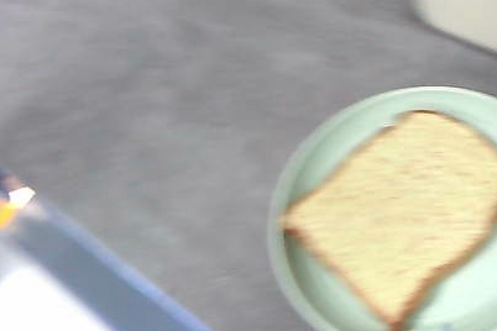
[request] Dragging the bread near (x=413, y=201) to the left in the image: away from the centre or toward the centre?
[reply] toward the centre
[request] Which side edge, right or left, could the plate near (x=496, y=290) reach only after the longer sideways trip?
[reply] left
